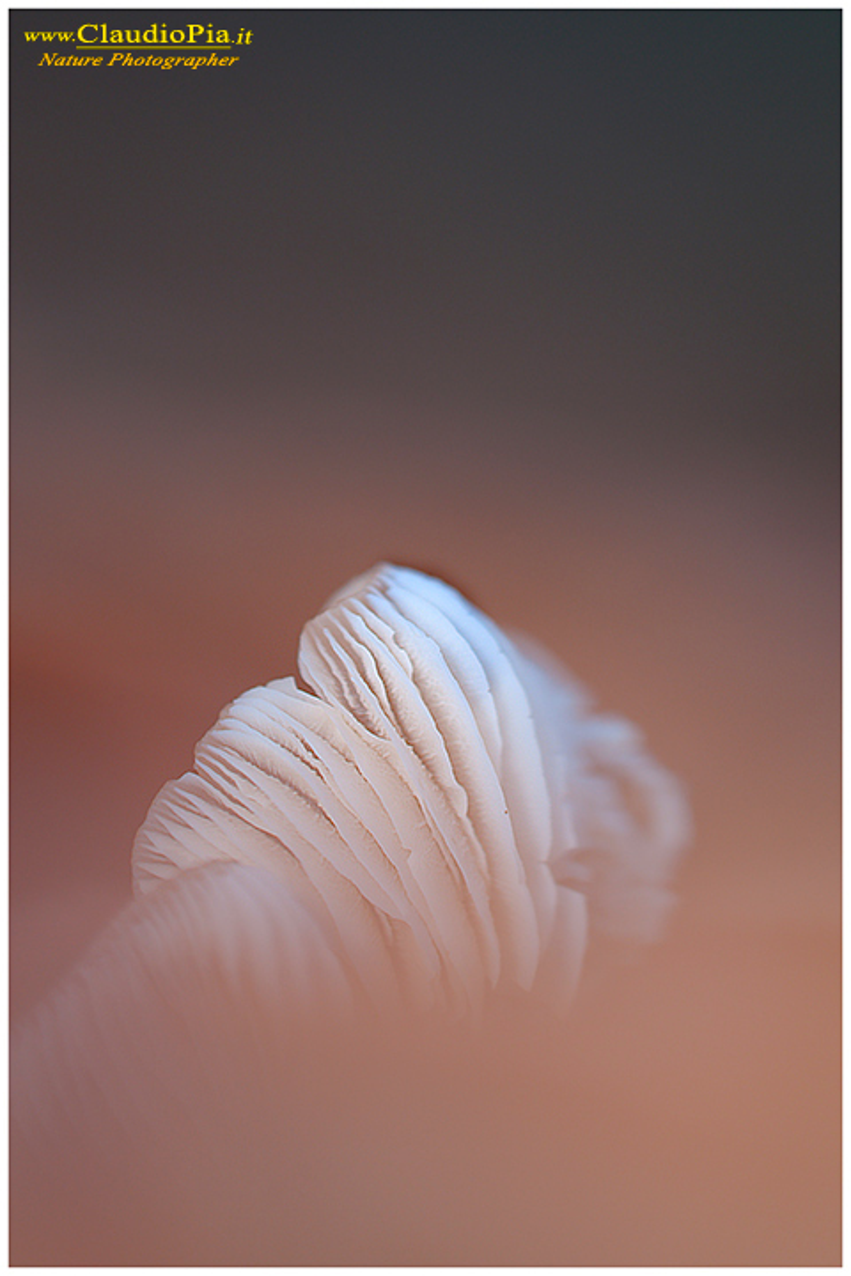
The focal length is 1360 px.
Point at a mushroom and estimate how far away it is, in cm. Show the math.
Pixel: (330, 936)
Edges: (64, 1260), (559, 670)
Size in pixels = √((559 − 64)² + (1260 − 670)²) = 770 px
Actual size ≈ 3.8 cm
Distance from the camera = focal length × actual size ÷ size in pixels = 1360 × 3.8 ÷ 770 = 6.7 cm
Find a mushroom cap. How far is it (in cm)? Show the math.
Pixel: (431, 803)
Edges: (202, 739), (665, 872)
Size in pixels = √((665 − 202)² + (872 − 739)²) = 482 px
Actual size ≈ 2.4 cm
Distance from the camera = focal length × actual size ÷ size in pixels = 1360 × 2.4 ÷ 482 = 6.8 cm
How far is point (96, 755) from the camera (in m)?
0.068
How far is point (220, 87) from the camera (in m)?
0.068
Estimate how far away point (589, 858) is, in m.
0.067
